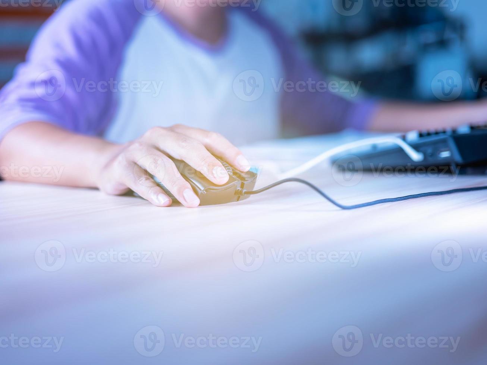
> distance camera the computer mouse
24.6 in
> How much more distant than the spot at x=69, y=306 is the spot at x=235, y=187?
7.2 in
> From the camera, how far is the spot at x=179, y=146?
25.2 in
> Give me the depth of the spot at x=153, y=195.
25.0 in
